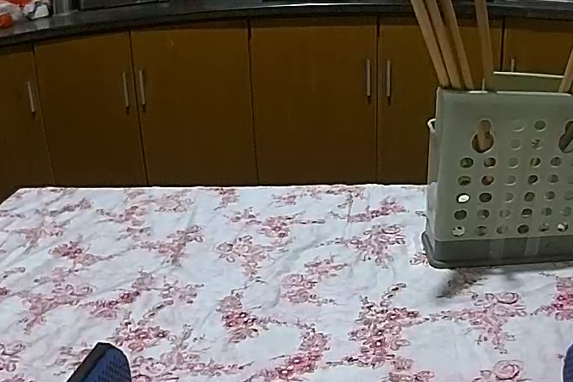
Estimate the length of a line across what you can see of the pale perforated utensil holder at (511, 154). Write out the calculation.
Real size ≈ 15.5 cm
Edge pixels: (510, 263), (520, 72)
Size in the image = √((520 - 510)² + (263 - 72)²) = 191 px
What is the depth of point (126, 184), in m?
1.654
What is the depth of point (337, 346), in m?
0.323
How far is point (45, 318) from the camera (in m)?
0.333
